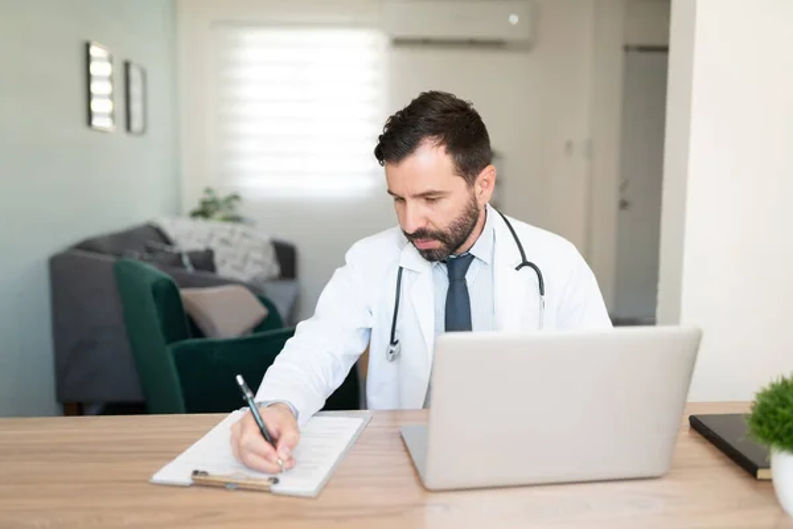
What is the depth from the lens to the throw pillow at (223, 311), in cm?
296.7
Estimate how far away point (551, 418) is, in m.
0.973
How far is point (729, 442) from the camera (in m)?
1.185
